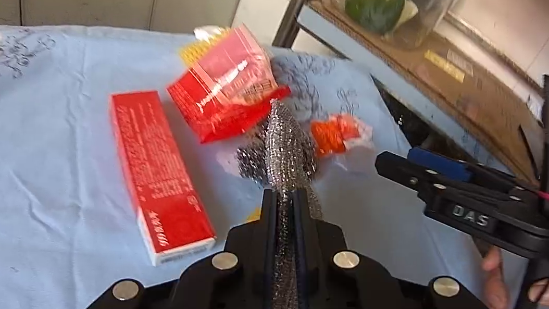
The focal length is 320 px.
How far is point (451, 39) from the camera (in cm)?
75.3
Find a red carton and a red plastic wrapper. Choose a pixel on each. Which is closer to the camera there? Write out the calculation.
Red carton: at (173, 222), depth ≈ 18.2 cm
Red plastic wrapper: at (225, 93), depth ≈ 25.6 cm
Compare the depths: 18.2 < 25.6
Closer to the camera: red carton
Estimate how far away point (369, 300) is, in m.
0.07
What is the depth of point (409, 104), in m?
0.49
